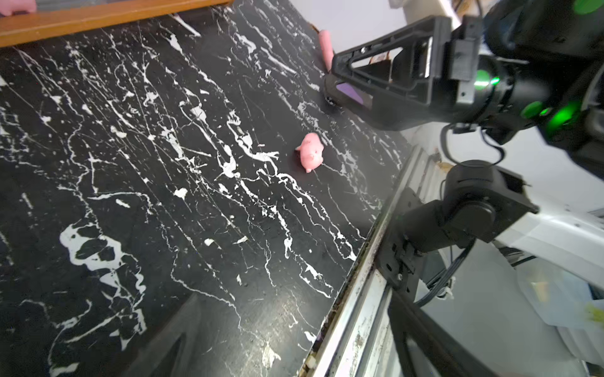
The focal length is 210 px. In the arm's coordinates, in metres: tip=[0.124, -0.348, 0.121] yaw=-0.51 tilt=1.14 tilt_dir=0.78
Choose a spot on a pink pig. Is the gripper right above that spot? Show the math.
Pink pig: at (311, 147)
Spot straight below the gripper: (226, 317)
Gap right in the picture ~ 0.071 m
Gap up in the picture ~ 0.186 m
Picture right, in the arm's axes = (cos(yaw), sin(yaw)) = (cos(-0.51), sin(-0.51)) = (0.873, -0.488)
Picture up, in the arm's axes = (-sin(yaw), cos(yaw)) = (0.488, 0.873)
Move = gap right * picture right + gap up * picture up = 0.071 * (0.873, -0.488) + 0.186 * (0.488, 0.873) = (0.153, 0.128) m
New position = tip + move = (0.124, -0.348) + (0.153, 0.128) = (0.277, -0.220) m
Distance to move = sqrt(0.153**2 + 0.128**2) = 0.199 m
Lined up (within 0.02 m)? 0.199 >= 0.02, so no
